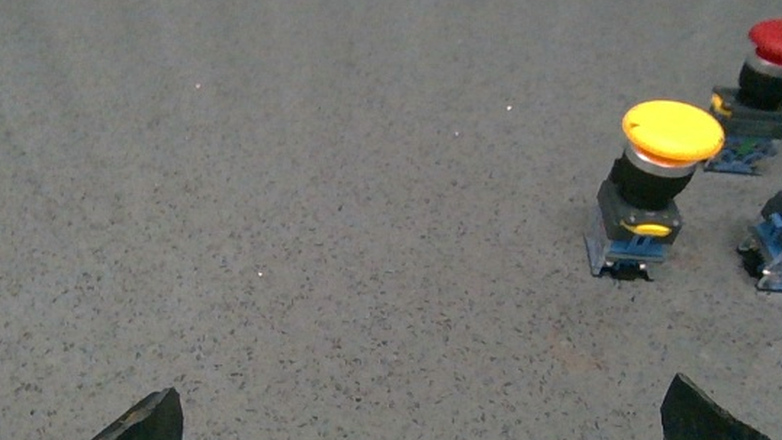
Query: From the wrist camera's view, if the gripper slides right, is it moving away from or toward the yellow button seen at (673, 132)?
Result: toward
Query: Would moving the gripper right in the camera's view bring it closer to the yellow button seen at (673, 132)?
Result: yes
